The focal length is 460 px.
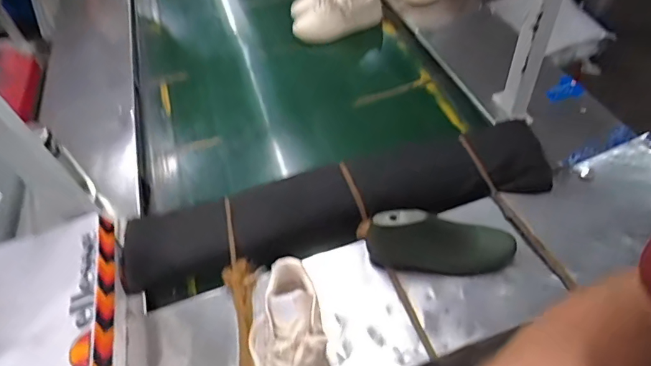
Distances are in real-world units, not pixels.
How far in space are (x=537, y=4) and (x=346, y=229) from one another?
1.675 ft

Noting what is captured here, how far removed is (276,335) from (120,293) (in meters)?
0.32

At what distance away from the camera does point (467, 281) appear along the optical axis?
0.76 m

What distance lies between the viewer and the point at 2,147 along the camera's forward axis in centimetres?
64.1

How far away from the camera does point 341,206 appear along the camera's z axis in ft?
2.83

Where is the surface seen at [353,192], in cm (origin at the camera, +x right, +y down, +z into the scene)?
(5.3, 1.7, 86.3)

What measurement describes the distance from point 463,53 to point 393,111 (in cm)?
32.4

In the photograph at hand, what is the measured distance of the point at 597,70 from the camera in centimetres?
194.6

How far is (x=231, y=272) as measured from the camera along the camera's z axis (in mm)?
797

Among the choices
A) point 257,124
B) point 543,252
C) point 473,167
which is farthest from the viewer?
point 257,124

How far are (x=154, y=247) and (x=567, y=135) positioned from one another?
86.8cm

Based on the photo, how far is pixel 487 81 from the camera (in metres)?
1.23

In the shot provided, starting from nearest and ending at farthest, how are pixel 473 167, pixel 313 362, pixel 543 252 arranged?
pixel 313 362 → pixel 543 252 → pixel 473 167

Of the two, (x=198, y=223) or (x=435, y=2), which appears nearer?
(x=198, y=223)

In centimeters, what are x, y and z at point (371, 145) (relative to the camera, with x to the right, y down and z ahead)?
(9.7, -7.8, 94.2)

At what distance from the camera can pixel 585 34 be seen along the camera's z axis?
160.5 cm

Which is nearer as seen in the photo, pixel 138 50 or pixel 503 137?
pixel 503 137

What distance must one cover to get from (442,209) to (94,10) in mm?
1692

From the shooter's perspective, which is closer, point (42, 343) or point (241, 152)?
point (42, 343)

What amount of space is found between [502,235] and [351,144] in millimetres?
349

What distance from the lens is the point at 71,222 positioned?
0.79m

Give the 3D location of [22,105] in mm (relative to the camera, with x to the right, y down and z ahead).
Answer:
(-883, -227, 1359)

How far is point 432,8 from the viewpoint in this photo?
3.816 feet
